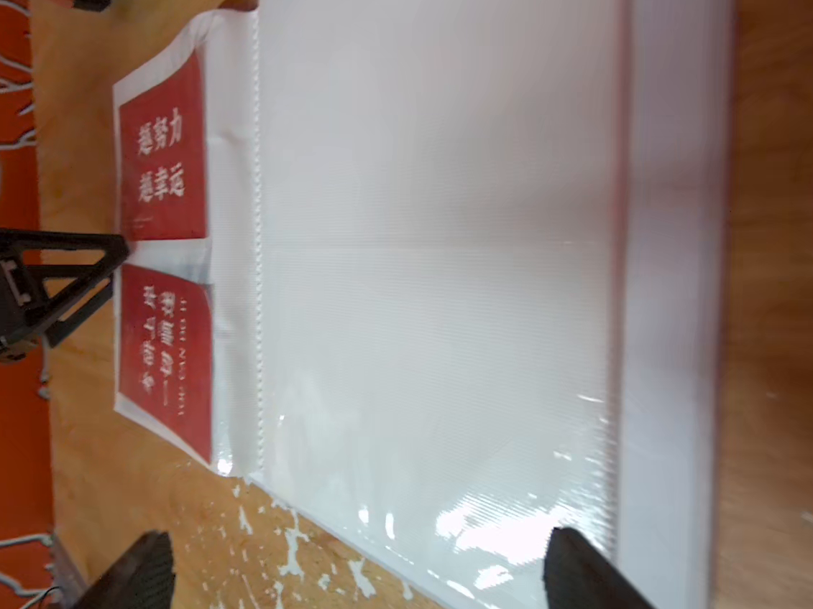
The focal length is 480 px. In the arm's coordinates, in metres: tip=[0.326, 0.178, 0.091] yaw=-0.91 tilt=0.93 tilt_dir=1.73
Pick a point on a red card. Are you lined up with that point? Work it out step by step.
Red card: at (162, 136)
Where the gripper would land, going straight down: (562, 455)
Gap right in the picture ≈ -0.297 m
Gap up in the picture ≈ 0.133 m
Picture right, in the arm's axes = (cos(yaw), sin(yaw)) = (cos(-0.91), sin(-0.91)) = (0.614, -0.790)
Picture up, in the arm's axes = (-sin(yaw), cos(yaw)) = (0.790, 0.614)
Move = gap right · picture right + gap up · picture up = -0.297 · (0.614, -0.790) + 0.133 · (0.790, 0.614) = (-0.077, 0.316) m
Goal = tip + move = (0.326, 0.178) + (-0.077, 0.316) = (0.249, 0.494) m
Length of the move = √((-0.077)² + 0.316²) = 0.325 m
Lined up (within 0.02 m)? 0.325 ≥ 0.02, so no
